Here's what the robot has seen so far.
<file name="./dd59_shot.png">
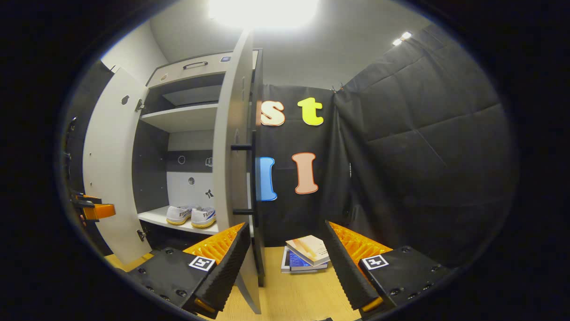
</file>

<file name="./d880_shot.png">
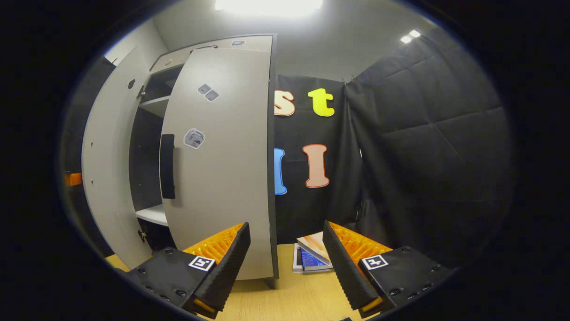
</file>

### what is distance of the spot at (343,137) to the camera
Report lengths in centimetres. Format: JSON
{"answer_cm": 97.7}

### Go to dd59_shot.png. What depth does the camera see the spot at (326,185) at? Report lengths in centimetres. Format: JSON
{"answer_cm": 98.2}

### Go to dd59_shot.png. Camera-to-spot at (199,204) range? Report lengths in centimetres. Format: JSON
{"answer_cm": 61.5}

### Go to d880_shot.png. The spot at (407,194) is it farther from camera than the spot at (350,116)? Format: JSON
{"answer": false}

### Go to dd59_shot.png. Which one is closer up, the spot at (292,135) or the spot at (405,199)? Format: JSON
{"answer": "spot at (405,199)"}

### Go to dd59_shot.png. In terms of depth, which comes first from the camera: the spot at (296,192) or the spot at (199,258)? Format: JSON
{"answer": "spot at (199,258)"}

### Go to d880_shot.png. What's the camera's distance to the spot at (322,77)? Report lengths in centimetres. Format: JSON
{"answer_cm": 105.6}

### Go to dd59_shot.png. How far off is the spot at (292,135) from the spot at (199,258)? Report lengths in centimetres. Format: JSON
{"answer_cm": 95.3}

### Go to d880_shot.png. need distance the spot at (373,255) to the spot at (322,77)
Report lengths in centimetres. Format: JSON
{"answer_cm": 133.7}

